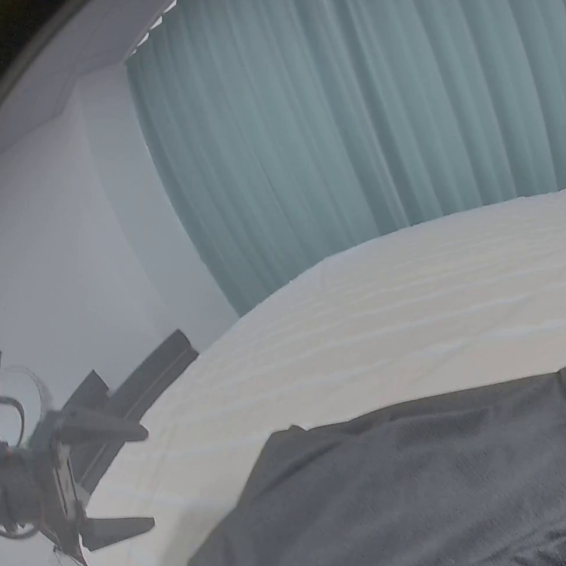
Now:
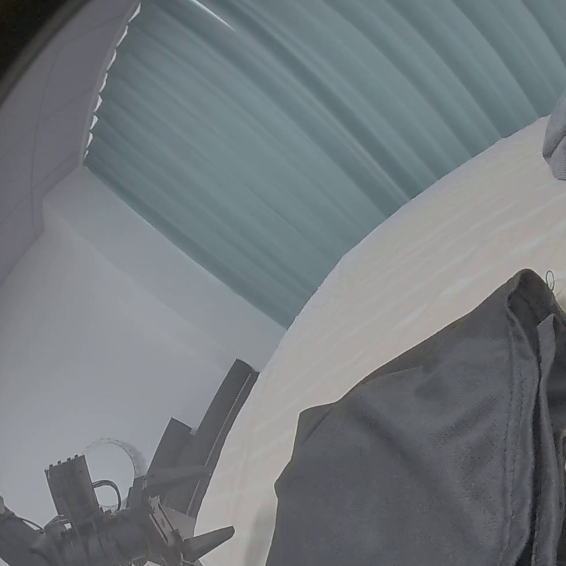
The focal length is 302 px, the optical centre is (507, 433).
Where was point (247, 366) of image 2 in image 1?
[186, 341]
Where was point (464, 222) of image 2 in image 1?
[500, 263]
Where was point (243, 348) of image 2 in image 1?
[187, 320]
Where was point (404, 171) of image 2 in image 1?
[413, 196]
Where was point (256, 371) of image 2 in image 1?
[195, 350]
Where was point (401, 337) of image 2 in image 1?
[430, 368]
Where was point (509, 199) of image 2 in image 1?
[558, 258]
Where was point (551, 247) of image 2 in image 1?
out of view
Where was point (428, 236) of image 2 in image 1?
[450, 265]
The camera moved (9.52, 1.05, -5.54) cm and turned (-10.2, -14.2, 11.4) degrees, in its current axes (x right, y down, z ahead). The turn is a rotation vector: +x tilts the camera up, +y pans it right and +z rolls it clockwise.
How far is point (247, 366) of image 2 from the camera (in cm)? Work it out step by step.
Same point in image 1: (186, 341)
Lens distortion: too large to triangulate
Depth by eye ≈ 186.7 cm
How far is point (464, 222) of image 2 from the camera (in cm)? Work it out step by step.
Same point in image 1: (500, 263)
Lens distortion: too large to triangulate
Depth by eye ≈ 40.9 cm
